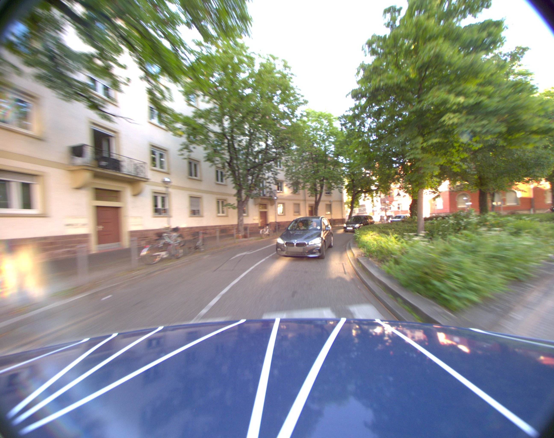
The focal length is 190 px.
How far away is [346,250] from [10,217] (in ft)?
42.4

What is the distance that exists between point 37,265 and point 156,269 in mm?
4965

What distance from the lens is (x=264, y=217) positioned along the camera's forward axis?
77.8 ft

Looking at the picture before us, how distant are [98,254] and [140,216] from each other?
2896 millimetres

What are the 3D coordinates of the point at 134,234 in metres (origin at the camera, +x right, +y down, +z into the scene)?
(-8.26, 0.79, 11.21)

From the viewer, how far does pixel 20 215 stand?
722 centimetres

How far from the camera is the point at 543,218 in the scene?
15432mm

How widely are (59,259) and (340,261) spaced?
11447 millimetres

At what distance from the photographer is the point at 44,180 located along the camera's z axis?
7750 millimetres

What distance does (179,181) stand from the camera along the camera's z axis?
47.2 feet

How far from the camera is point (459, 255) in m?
4.06

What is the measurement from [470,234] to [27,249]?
16.0 meters

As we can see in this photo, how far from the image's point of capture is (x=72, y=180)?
28.0 ft

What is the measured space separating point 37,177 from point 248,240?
33.9 ft

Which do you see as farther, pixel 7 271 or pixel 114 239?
pixel 114 239

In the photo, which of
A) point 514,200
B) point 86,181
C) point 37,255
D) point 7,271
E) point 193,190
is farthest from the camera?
point 514,200

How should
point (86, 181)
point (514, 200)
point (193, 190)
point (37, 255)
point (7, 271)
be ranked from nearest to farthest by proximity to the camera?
point (7, 271), point (37, 255), point (86, 181), point (193, 190), point (514, 200)

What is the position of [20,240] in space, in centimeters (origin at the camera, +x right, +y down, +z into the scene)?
(-935, 70, 707)

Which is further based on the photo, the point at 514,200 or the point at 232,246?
the point at 514,200

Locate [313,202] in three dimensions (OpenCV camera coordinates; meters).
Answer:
(5.33, -2.85, 29.62)

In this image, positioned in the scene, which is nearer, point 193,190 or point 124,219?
point 124,219

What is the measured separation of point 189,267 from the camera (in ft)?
24.8

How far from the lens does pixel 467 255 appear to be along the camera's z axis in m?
3.91
